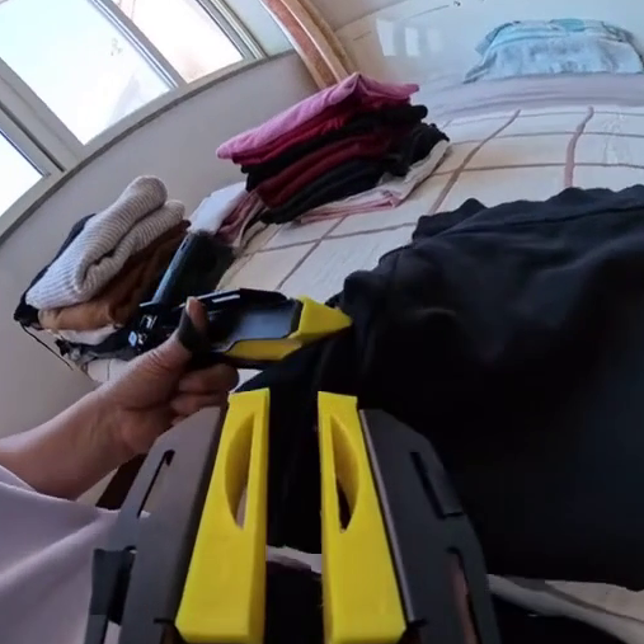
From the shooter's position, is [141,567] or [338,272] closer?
[141,567]

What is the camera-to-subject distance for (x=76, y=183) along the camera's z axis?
3.969 ft

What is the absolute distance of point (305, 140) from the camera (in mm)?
593

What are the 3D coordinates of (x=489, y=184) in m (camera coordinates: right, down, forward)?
(0.249, -0.223, 0.514)

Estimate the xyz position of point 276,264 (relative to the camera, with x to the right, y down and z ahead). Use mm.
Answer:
(-78, -102, 632)

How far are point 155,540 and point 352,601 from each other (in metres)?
0.044

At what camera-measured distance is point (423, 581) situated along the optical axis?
0.181ft

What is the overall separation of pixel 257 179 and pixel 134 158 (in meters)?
1.013

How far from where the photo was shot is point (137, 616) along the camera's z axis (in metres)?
0.044

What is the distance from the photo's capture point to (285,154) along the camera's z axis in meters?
0.628

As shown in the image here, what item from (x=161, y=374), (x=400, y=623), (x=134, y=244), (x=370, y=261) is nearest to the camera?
(x=400, y=623)

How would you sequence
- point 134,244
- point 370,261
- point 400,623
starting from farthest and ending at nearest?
1. point 134,244
2. point 370,261
3. point 400,623

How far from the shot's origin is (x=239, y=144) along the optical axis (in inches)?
25.96

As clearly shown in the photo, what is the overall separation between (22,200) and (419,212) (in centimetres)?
150.0

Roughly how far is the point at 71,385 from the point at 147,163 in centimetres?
96.4

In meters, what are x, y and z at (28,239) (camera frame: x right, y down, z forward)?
(-1.060, -0.402, 1.085)

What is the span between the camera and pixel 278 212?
2.397 ft

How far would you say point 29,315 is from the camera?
2.473 ft

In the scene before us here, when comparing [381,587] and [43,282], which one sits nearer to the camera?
[381,587]

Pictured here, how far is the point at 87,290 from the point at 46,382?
2.798ft

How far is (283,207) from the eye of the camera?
0.715 meters

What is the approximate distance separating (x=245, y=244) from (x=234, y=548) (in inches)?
31.88

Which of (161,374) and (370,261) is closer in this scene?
(161,374)
